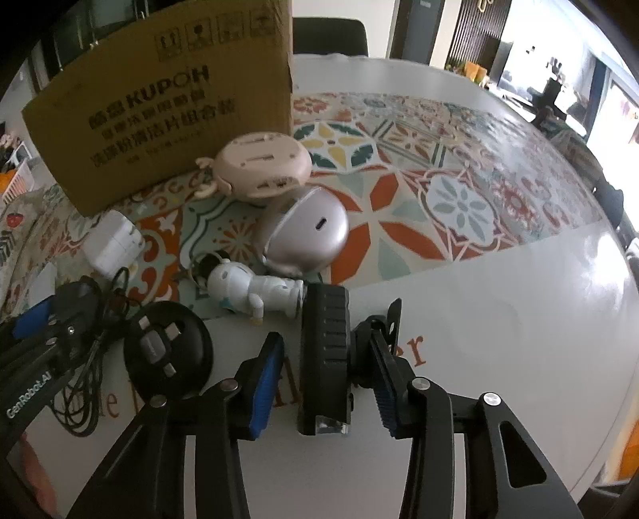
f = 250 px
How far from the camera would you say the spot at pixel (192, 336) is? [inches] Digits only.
4.1

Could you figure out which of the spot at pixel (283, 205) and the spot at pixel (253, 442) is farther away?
spot at pixel (283, 205)

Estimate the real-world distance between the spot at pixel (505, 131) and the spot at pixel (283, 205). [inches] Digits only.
17.7

